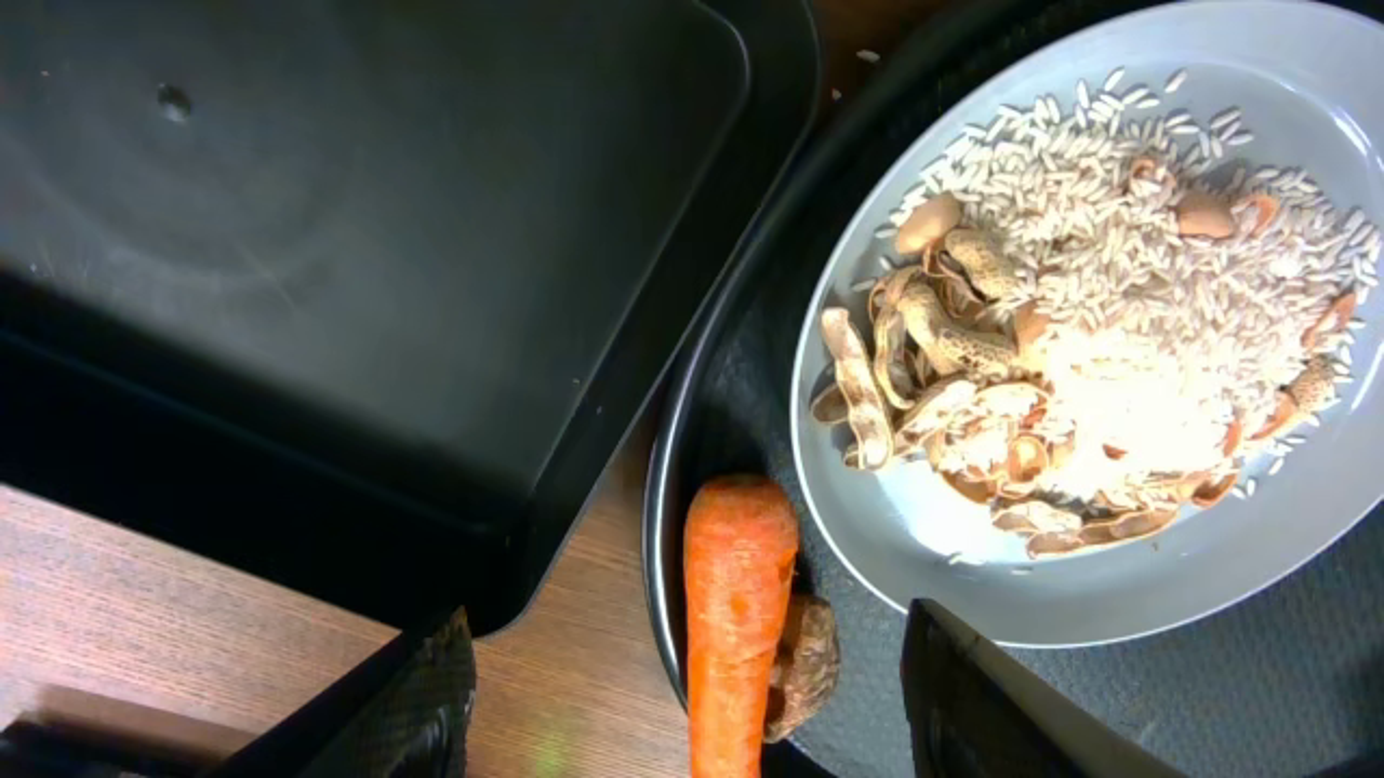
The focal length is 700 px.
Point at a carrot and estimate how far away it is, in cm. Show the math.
Pixel: (742, 521)
Edges: (688, 626), (781, 626)
Apparent size = 781 − 688 = 93 px
Physical size ≈ 2.7 cm
Depth = focal length × physical size ÷ apparent size = 700 × 2.7 ÷ 93 = 20.3 cm
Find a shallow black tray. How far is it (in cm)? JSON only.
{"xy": [377, 215], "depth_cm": 18.5}
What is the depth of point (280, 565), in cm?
18.1
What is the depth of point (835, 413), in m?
0.20
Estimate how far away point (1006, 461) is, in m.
0.20
